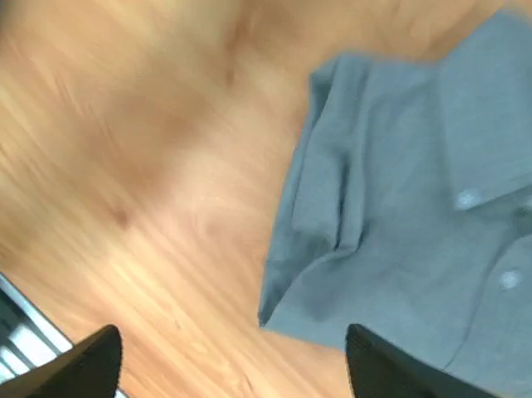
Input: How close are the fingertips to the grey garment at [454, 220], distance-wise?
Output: Distance is 0.218 m.
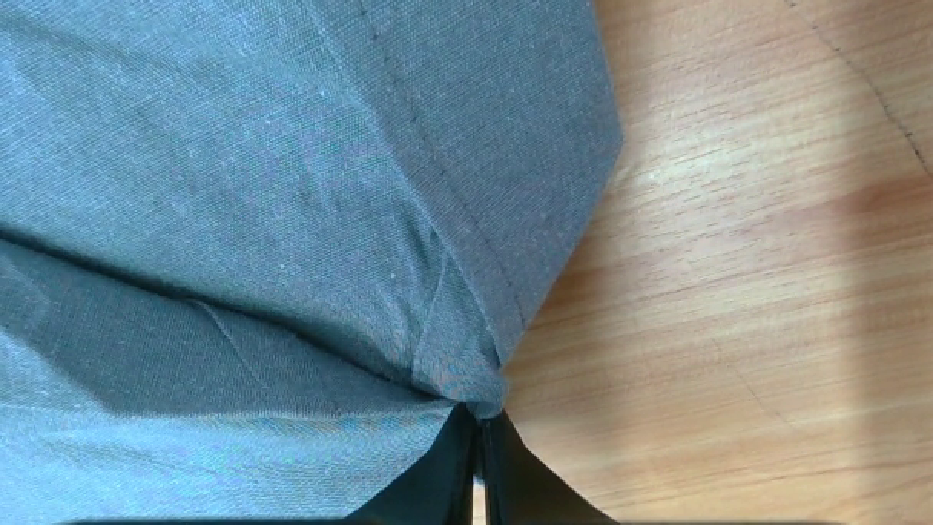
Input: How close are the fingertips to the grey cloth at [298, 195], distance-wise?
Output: Distance is 0.068 m.
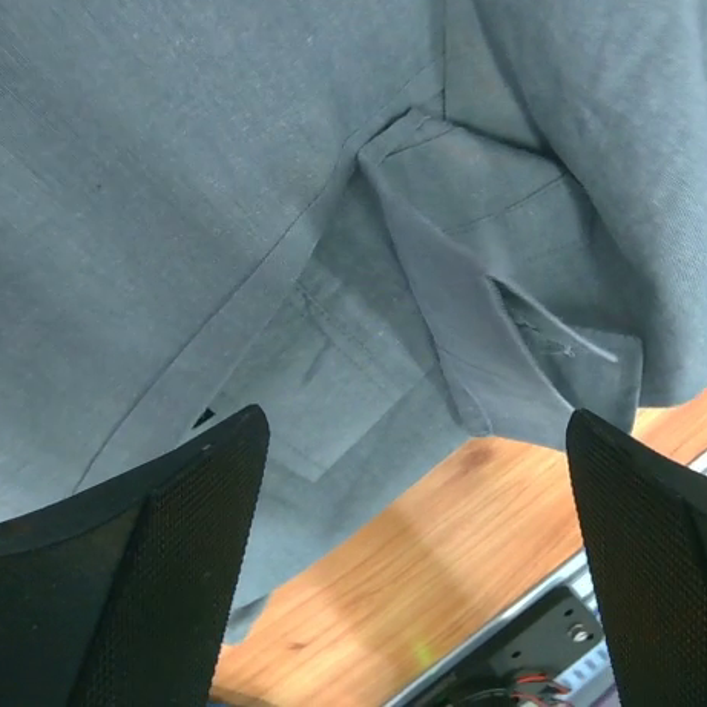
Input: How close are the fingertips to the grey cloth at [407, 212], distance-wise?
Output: Distance is 0.066 m.
